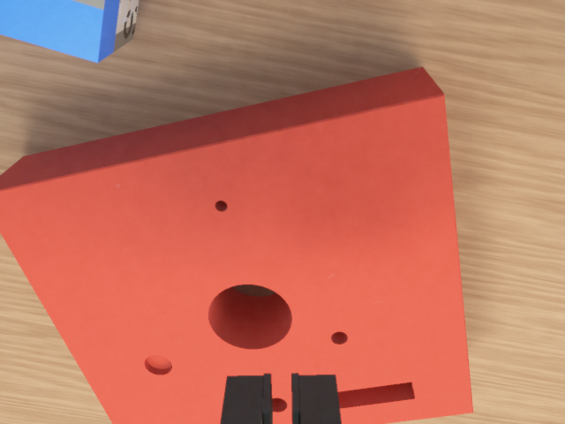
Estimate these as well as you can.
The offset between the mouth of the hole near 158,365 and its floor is 3mm.
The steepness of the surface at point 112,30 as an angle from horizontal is 90°.
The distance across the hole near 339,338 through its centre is 6mm.
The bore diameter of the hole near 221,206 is 4mm.
